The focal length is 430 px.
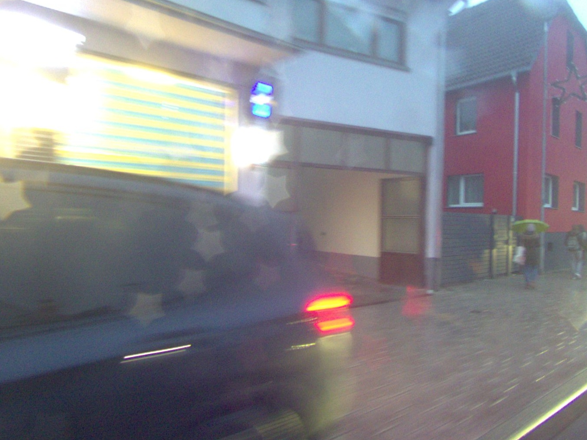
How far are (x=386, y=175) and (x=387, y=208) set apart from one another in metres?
1.00

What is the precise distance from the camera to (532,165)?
14409 millimetres

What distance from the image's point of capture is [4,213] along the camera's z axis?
138 cm

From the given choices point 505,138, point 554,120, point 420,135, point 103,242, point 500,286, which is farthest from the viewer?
point 554,120

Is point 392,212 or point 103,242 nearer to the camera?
point 103,242

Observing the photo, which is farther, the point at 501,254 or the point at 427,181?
the point at 501,254

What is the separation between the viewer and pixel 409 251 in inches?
413

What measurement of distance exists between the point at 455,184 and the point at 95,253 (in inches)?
675

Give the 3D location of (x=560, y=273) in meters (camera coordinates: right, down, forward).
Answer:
(8.82, 1.71, 14.39)

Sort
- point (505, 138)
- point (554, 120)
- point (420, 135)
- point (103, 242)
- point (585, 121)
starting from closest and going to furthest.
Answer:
point (103, 242) → point (420, 135) → point (505, 138) → point (554, 120) → point (585, 121)

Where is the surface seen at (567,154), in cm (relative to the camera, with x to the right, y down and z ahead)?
(1051, -241, 1678)

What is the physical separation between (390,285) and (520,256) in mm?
3467

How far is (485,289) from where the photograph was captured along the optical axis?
33.7 ft

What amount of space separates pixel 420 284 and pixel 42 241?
9728 millimetres

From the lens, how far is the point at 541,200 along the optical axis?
1499cm

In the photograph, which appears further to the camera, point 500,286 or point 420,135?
point 500,286

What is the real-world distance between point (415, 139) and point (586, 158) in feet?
41.4

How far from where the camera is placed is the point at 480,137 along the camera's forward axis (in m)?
15.7

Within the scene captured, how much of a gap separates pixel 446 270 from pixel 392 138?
11.9 ft

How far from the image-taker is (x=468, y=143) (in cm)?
1606

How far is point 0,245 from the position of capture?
1383 mm

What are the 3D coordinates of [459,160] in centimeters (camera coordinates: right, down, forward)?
(622, -216, 1638)

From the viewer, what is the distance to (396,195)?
1092 centimetres
